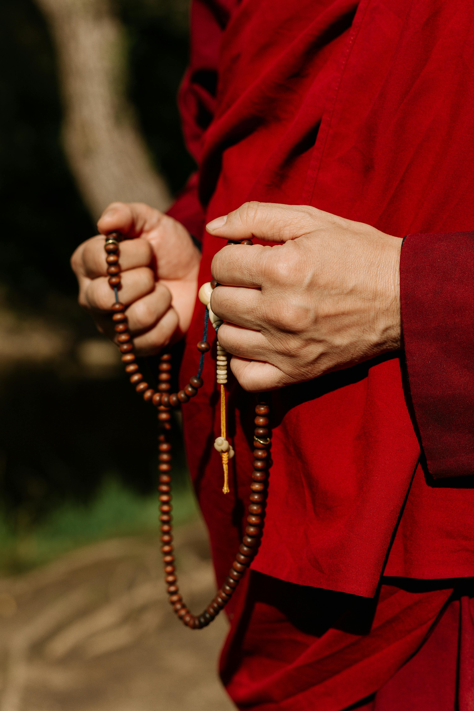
Find the distance between the yellow tassel cord and the camera.
Options: 18.0 centimetres | 27.1 centimetres | 41.0 centimetres
41.0 centimetres
How long is the yellow tassel cord physically?
Options: 5.7 centimetres | 1.4 centimetres | 2.8 centimetres | 11.7 centimetres
5.7 centimetres
